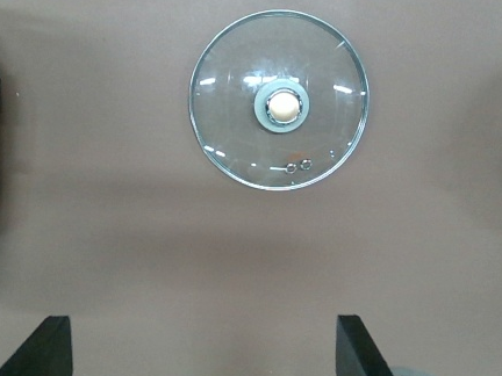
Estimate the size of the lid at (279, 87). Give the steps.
Actual size ≈ 23.9 cm
Opposite edges: (279, 11), (279, 189)
Size in pixels = 189 - 11 = 178 px
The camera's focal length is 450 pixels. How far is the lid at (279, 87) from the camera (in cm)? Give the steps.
Depth = focal length × actual size / size in pixels = 450 × 23.9 / 178 = 60.4 cm
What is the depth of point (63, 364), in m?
0.14
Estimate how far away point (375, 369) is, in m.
0.12
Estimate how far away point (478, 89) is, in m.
0.60
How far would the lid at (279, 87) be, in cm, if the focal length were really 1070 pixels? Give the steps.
Depth = focal length × actual size / size in pixels = 1070 × 23.9 / 178 = 143.7 cm
